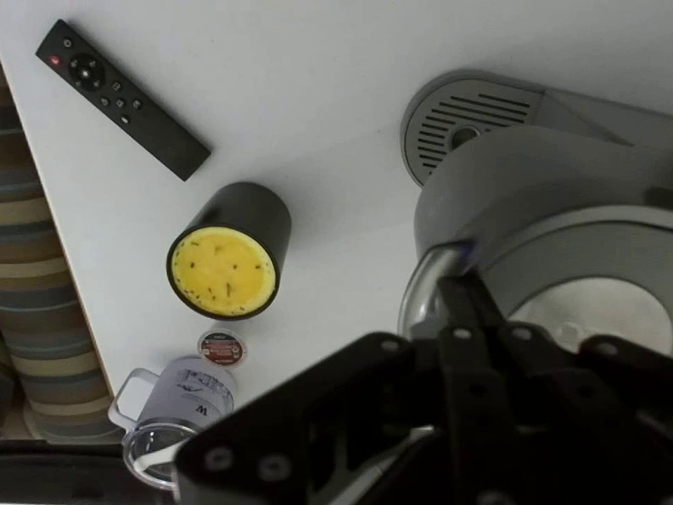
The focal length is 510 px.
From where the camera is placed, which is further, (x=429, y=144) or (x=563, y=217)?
(x=429, y=144)

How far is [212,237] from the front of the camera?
16.10 inches

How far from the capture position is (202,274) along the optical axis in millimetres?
425

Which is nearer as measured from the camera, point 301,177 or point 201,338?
point 301,177

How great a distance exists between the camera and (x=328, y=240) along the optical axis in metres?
0.509

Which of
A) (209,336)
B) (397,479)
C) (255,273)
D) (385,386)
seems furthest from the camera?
(209,336)

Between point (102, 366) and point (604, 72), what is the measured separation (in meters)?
0.647

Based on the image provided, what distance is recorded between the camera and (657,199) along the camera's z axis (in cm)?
16.8

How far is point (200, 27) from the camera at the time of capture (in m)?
0.427

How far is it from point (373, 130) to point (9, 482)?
104.4 centimetres

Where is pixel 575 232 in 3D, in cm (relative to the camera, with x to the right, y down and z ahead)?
(7.8, -0.6, 16.2)

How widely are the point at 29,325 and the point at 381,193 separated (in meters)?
0.472

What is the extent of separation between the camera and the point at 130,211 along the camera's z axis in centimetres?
50.9

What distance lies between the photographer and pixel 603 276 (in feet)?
0.547

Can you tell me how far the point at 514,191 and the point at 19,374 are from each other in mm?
733

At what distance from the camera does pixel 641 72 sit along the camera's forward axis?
1.356 ft

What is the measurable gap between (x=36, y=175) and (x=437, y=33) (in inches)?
17.47

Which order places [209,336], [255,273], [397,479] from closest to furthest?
1. [397,479]
2. [255,273]
3. [209,336]

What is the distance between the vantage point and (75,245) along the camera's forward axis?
0.532m

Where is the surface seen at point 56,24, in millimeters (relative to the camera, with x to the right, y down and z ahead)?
(-221, -181, 427)

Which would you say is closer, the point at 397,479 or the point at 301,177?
the point at 397,479

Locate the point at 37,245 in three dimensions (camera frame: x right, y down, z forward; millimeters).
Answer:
(-335, -7, 605)

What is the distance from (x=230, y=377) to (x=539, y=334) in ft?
1.670
